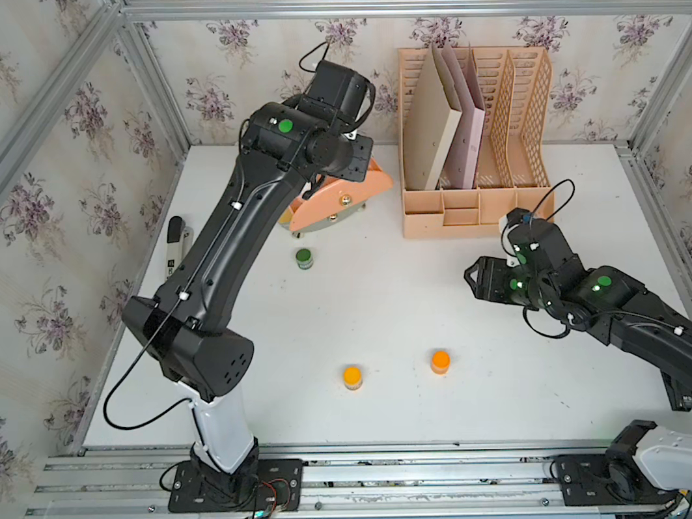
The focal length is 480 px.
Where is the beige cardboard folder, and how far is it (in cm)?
(424, 146), 105.0 cm
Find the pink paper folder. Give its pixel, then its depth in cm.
(460, 171), 102.0 cm
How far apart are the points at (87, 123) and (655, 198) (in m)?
1.267
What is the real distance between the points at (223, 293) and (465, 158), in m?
0.580
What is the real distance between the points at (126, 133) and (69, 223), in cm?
26.2
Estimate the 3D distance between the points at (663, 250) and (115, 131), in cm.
119.2
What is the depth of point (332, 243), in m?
1.024
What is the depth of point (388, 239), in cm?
105.2
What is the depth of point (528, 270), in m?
0.625
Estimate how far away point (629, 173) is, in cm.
119.4
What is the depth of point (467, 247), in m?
1.016
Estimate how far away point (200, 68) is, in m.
1.107
